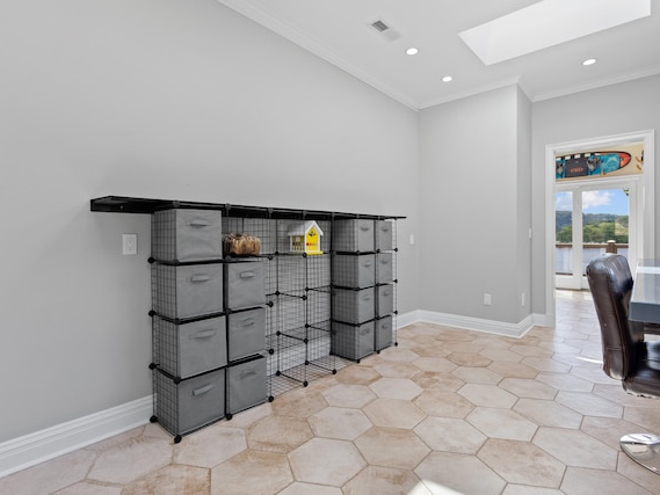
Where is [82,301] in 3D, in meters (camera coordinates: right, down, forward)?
(-1.27, 0.28, 1.93)

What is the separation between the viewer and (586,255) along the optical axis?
734 centimetres

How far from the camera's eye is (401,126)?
168 inches

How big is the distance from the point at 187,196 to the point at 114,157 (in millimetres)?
442

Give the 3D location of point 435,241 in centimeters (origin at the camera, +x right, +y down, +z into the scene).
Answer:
(126, -7, 439)

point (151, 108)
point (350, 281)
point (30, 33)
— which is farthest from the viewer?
point (350, 281)

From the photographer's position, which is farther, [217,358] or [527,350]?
[527,350]

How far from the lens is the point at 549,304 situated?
4.19 meters

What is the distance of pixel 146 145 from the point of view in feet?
7.08

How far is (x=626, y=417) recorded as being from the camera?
2100 millimetres

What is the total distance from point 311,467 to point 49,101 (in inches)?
84.4

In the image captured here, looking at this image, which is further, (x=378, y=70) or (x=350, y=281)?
(x=378, y=70)

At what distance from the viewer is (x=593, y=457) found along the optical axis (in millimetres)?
1742

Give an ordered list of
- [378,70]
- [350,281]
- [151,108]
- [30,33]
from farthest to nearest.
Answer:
[378,70]
[350,281]
[151,108]
[30,33]

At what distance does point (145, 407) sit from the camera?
2141 millimetres

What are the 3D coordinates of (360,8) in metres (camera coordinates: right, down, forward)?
(0.22, -1.73, 2.68)

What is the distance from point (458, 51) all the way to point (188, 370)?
10.9ft

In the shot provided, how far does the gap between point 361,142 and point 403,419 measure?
8.41ft

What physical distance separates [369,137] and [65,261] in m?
2.84

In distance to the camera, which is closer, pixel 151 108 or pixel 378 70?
pixel 151 108

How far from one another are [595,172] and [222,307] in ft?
23.8

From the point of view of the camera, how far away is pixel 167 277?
6.58 ft

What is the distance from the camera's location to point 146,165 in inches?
85.0
